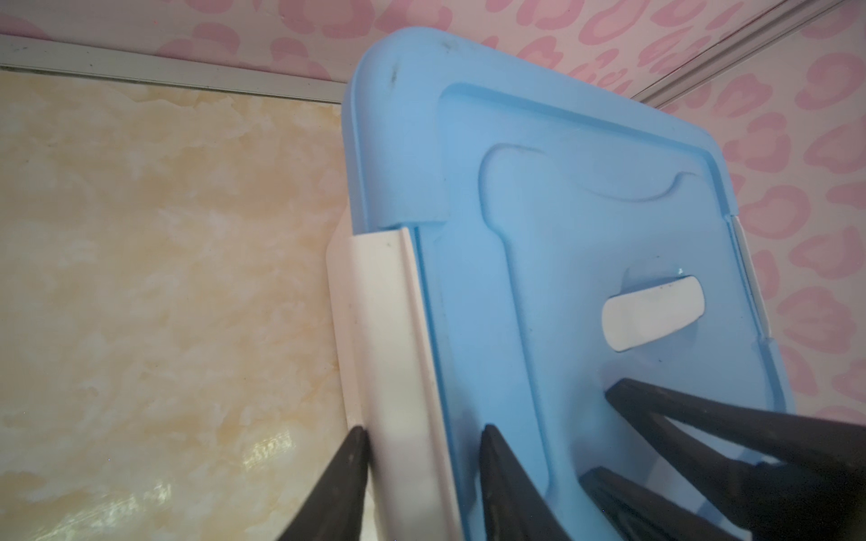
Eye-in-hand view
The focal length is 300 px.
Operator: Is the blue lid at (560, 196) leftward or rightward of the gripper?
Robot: The answer is right.
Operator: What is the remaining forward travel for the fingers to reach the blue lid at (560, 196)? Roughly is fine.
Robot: About 3 inches along the axis.
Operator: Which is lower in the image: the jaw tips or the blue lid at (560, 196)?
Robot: In the image, the jaw tips appear lower than the blue lid at (560, 196).
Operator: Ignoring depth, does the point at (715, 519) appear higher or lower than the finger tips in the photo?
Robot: The point at (715, 519) is lower in the photo.
